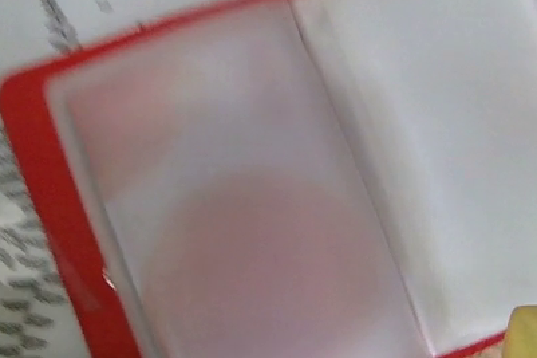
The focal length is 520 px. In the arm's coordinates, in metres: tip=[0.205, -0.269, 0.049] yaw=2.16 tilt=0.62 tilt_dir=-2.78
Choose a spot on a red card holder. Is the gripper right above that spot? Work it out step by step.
Red card holder: at (394, 146)
Going straight down, the gripper lands at: (223, 312)
Gap right in the image ~ 0.047 m
Gap up in the image ~ 0.040 m
Image right, in the arm's axes = (cos(yaw), sin(yaw)) = (cos(2.16), sin(2.16)) = (-0.556, 0.831)
Image up, in the arm's axes = (-sin(yaw), cos(yaw)) = (-0.831, -0.556)
Move = gap right * image right + gap up * image up = 0.047 * (-0.556, 0.831) + 0.040 * (-0.831, -0.556) = (-0.059, 0.017) m
Goal = tip + move = (0.205, -0.269) + (-0.059, 0.017) = (0.146, -0.252) m
Length of the move = sqrt((-0.059)**2 + 0.017**2) = 0.061 m
Lined up (within 0.02 m)? 0.061 >= 0.02, so no
